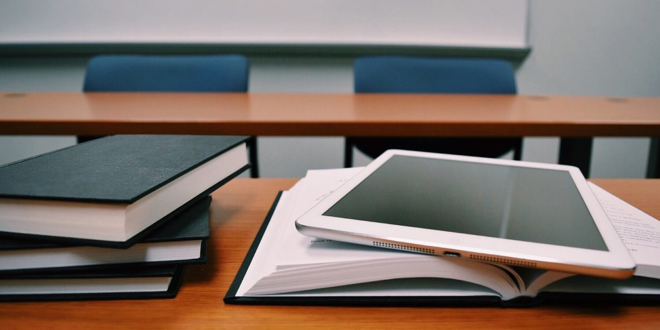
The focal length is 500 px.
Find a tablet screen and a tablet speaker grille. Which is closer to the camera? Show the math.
Tablet screen: pixel (474, 200), depth ≈ 30.0 cm
Tablet speaker grille: pixel (503, 261), depth ≈ 23.9 cm
Depths: 23.9 < 30.0
Closer: tablet speaker grille
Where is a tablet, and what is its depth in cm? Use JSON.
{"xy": [475, 213], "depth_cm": 28.1}
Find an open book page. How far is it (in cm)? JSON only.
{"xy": [350, 259], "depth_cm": 25.2}
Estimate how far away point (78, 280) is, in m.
0.266
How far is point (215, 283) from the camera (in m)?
0.281
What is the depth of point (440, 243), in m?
0.248
